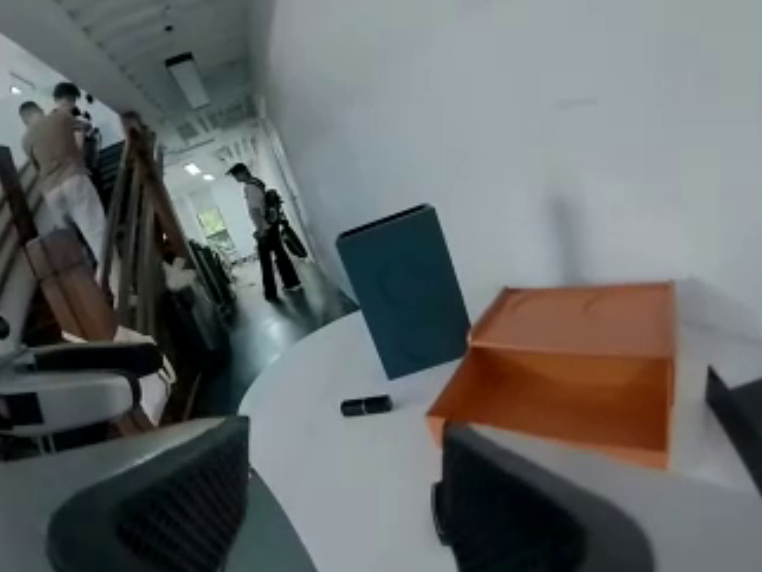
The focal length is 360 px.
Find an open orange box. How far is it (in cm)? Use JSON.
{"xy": [578, 367], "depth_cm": 36.0}
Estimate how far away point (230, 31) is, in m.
2.62
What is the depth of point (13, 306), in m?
2.24
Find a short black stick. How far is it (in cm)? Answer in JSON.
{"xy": [363, 410], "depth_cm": 48.8}
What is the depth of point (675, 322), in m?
0.29
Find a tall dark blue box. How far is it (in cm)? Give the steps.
Pixel: (405, 291)
Edge pixels: (360, 308), (455, 276)
Span in the image = sqrt((455 - 360)^2 + (308 - 276)^2) = 100 px
Real span ≈ 14.5 cm
Depth = focal length * real span / span in the image = 360 * 14.5 / 100 = 52.2 cm
